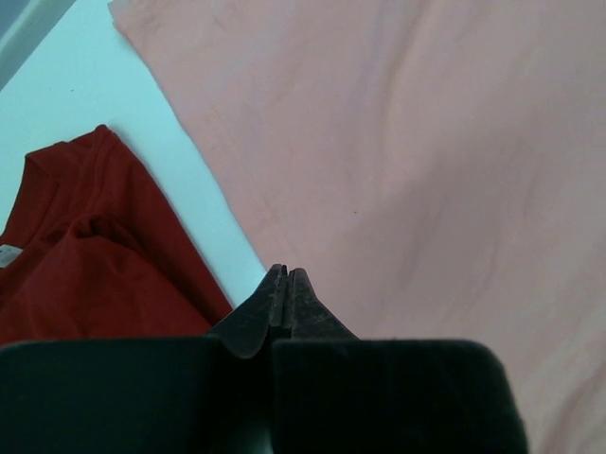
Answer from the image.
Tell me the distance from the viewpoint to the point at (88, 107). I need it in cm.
It's about 28.7 cm away.
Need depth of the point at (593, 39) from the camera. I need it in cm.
Its depth is about 20.8 cm.
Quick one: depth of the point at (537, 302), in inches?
The point at (537, 302) sits about 8.7 in away.
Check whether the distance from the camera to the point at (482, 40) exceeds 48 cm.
no
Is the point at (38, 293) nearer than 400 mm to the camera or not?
yes
